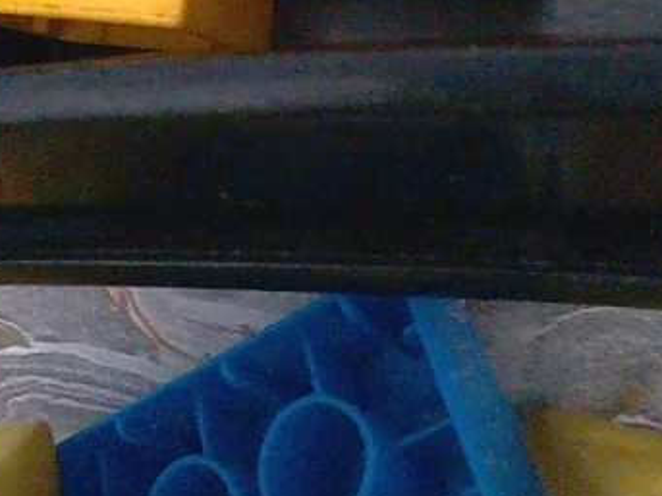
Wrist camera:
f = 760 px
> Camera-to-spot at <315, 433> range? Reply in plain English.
About 3.3 inches from the camera.
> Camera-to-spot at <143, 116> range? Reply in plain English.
About 2.3 inches from the camera.
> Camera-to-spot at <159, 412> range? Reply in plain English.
About 3.6 inches from the camera.
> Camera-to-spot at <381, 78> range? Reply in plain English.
About 2.2 inches from the camera.
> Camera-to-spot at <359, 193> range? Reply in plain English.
About 2.5 inches from the camera.
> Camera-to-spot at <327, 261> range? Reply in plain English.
About 2.6 inches from the camera.
